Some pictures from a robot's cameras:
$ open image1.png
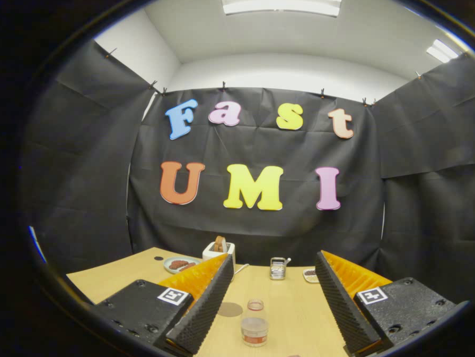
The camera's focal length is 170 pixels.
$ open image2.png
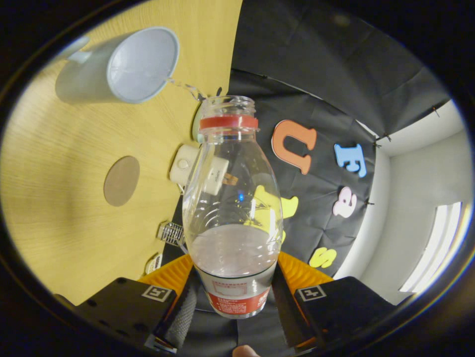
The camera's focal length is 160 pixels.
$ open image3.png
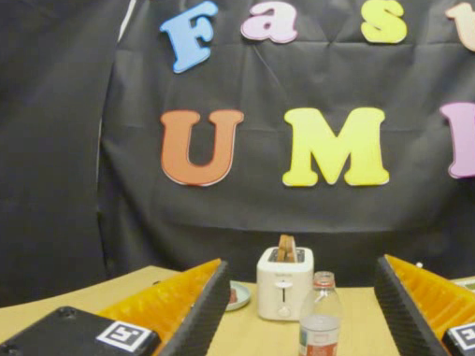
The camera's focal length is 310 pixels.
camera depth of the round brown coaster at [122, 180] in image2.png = 23.1cm
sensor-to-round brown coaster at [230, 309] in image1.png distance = 39.2cm
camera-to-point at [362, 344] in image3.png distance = 44.9cm
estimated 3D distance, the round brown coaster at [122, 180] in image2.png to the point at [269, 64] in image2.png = 104.3cm
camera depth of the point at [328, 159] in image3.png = 96.2cm
